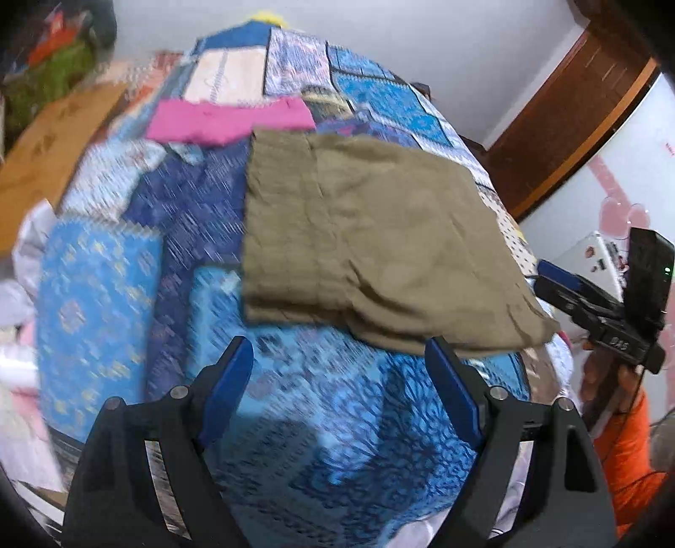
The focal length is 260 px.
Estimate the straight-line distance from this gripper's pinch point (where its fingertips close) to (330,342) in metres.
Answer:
0.015

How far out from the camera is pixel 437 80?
1.384m

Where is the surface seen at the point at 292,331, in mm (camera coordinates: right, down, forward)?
(-26, 33, 142)

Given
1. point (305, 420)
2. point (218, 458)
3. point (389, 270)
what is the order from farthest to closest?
point (389, 270)
point (305, 420)
point (218, 458)

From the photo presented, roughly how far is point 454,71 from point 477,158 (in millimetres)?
914

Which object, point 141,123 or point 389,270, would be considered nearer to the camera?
point 389,270

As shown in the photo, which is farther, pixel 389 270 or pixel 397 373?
pixel 389 270

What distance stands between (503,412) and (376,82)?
0.735m

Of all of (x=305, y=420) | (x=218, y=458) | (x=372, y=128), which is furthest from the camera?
(x=372, y=128)

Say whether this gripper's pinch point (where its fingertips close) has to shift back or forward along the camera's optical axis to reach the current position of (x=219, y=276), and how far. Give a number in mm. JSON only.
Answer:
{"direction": "forward", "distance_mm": 20}

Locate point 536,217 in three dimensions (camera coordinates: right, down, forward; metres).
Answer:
(1.182, -0.325, 1.187)

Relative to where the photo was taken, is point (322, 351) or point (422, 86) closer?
point (322, 351)

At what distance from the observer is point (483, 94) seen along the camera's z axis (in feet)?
4.915

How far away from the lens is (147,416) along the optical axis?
0.055 metres

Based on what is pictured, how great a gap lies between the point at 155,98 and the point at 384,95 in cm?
52.6

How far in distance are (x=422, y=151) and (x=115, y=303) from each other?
1.423 feet

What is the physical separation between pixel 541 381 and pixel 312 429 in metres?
0.236

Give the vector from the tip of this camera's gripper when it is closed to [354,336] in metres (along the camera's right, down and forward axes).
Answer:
(0.010, 0.003, 0.018)

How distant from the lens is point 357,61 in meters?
0.577

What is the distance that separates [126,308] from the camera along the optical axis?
16.1 cm

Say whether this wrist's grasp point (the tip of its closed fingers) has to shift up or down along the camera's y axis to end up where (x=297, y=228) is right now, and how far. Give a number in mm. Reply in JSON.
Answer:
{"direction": "up", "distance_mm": 64}

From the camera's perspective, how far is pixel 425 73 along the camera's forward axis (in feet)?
4.358

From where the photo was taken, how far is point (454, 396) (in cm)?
7.9

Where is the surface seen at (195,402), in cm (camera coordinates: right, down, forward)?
(-4.5, 4.1, 6.5)

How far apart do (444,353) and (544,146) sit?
95.38 inches

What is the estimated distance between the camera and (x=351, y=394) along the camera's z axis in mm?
130

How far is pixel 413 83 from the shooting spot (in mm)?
1337
